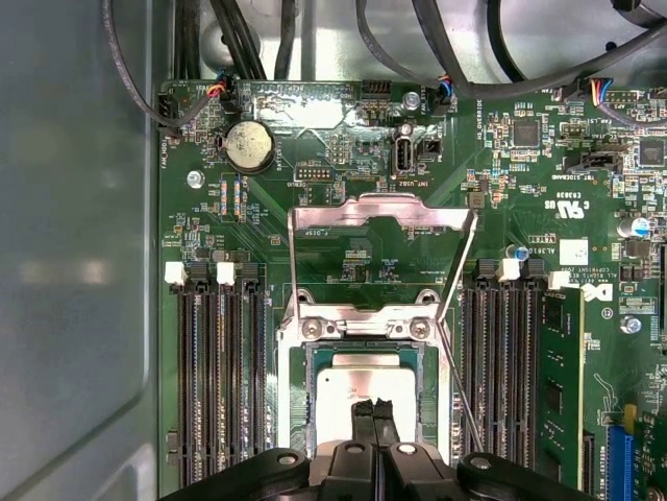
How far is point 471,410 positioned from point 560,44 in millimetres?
178

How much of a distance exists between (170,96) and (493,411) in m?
0.196

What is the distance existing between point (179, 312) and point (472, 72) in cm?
17.5

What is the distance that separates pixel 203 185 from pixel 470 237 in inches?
4.49

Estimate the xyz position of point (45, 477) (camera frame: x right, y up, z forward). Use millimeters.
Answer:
(-77, -59, 111)

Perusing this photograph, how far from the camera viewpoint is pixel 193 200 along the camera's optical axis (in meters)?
0.181

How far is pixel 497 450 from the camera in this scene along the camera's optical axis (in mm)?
181

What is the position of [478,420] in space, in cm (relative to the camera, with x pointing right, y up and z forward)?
(6.5, -7.2, 18.2)

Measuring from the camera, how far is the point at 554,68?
0.197 meters

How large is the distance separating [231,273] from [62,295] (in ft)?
0.195

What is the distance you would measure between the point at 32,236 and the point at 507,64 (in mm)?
196

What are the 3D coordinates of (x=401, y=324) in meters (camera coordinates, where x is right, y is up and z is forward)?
(0.030, -0.028, 0.176)

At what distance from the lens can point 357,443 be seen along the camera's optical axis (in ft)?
0.376

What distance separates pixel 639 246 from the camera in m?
0.182

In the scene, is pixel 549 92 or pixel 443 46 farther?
pixel 549 92

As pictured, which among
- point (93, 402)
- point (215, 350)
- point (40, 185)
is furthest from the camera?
point (215, 350)

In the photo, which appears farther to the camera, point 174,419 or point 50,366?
point 174,419

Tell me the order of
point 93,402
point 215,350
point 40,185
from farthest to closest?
point 215,350, point 93,402, point 40,185

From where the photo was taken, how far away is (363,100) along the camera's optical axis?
7.16 inches

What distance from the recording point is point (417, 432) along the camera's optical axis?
178mm

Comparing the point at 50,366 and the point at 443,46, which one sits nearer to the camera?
the point at 50,366

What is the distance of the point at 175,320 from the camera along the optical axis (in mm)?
178

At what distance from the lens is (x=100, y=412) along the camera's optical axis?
13.8 centimetres
